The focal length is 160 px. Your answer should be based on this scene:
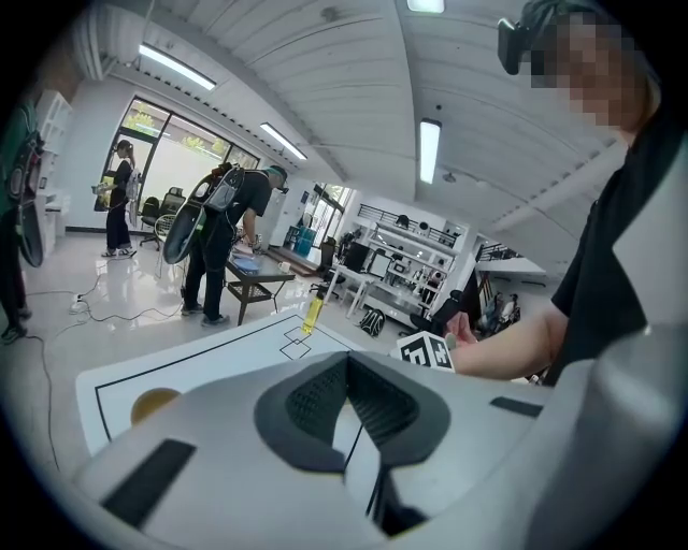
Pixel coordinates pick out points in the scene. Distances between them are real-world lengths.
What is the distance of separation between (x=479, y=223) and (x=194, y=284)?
4.877 m

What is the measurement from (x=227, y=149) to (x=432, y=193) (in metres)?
4.848

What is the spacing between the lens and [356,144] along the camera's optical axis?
8.030ft

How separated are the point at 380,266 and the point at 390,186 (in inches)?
81.89

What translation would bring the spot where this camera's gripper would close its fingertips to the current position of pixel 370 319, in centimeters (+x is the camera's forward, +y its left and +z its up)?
(229.5, -38.3, -65.7)

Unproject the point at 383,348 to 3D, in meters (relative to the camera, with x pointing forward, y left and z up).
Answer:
(2.205, -0.560, -1.101)

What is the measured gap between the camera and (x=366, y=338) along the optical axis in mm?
2296

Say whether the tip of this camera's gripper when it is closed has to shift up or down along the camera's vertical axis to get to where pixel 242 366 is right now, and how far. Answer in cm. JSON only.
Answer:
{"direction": "down", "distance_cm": 19.3}

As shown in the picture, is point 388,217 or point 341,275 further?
point 388,217

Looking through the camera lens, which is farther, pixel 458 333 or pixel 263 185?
pixel 458 333

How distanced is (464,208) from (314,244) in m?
4.233

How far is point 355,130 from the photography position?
2056 mm

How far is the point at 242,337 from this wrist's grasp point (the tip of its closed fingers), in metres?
0.492

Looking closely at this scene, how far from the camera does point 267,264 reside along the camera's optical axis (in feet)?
5.276

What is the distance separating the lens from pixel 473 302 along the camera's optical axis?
18.231ft

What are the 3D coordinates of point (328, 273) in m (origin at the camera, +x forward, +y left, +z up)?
(3.112, 0.314, -0.005)

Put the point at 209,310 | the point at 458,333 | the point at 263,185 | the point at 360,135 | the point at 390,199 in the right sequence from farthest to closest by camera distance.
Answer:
the point at 390,199 → the point at 458,333 → the point at 360,135 → the point at 209,310 → the point at 263,185

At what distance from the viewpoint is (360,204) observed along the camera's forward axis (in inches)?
192.69

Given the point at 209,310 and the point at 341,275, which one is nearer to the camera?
the point at 209,310

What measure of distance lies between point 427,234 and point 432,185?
3.282 feet

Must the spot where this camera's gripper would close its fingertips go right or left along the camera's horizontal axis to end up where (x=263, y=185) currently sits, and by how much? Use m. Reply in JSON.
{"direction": "left", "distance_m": 0.649}

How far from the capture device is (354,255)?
2.724 meters

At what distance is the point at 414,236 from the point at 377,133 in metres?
2.046

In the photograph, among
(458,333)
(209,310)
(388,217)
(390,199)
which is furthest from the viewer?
(388,217)

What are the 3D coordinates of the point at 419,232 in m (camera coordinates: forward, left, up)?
(3.176, -1.573, 0.853)

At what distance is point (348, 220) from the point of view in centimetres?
474.2

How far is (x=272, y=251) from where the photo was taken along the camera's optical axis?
15.052ft
